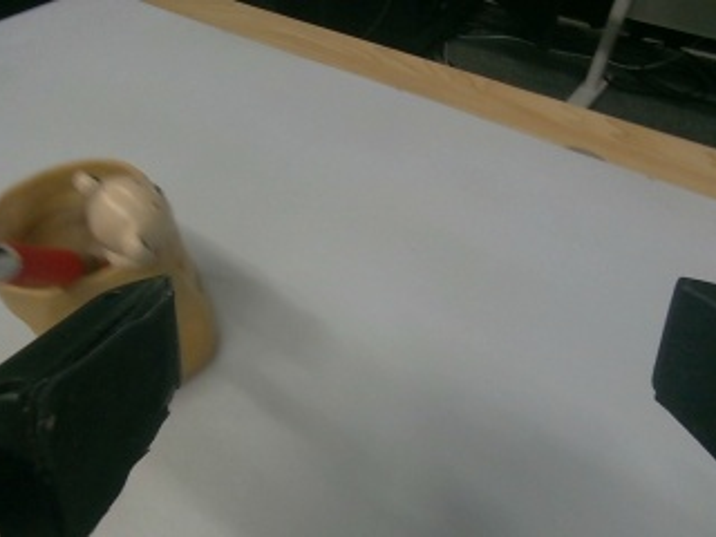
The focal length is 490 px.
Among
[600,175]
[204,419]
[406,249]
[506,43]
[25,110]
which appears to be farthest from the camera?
[506,43]

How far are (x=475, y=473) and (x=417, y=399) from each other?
40 mm

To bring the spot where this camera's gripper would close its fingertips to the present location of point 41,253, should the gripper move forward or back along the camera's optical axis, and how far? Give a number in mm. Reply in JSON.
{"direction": "forward", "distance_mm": 41}

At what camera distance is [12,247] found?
0.14 metres

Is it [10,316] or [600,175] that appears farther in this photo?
[600,175]

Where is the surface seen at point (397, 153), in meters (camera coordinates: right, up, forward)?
(0.028, 0.082, 0.347)

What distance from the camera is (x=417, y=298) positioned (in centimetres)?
26.2

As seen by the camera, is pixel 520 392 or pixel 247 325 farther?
pixel 247 325

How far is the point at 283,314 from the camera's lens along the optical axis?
0.837 ft

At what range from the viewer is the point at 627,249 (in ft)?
0.94

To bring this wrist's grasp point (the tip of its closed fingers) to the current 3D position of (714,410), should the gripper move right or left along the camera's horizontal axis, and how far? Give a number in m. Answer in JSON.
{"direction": "right", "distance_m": 0.045}

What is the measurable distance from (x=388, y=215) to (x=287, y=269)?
7.3 cm

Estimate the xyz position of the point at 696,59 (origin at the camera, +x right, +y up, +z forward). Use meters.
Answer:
(1.219, 0.753, 1.716)

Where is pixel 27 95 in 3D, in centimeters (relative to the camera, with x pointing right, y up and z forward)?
(-27.0, 14.2, 39.9)

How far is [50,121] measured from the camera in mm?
373

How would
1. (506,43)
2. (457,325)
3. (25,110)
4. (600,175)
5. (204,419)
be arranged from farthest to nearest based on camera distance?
(506,43) → (25,110) → (600,175) → (457,325) → (204,419)

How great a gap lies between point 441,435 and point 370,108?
26.5cm

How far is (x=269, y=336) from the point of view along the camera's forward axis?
0.808ft

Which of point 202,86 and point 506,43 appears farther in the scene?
point 506,43

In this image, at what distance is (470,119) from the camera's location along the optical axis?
376 mm

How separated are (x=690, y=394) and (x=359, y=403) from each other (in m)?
0.16

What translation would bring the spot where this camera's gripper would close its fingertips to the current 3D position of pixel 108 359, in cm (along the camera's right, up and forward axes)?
(-4.4, -0.4, -4.7)

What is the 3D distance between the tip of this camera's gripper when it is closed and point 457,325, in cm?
14.6

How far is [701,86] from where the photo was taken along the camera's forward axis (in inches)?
65.21

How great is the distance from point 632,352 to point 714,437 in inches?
7.29

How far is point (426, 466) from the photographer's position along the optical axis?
8.03 inches

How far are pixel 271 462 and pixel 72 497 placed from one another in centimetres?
15.6
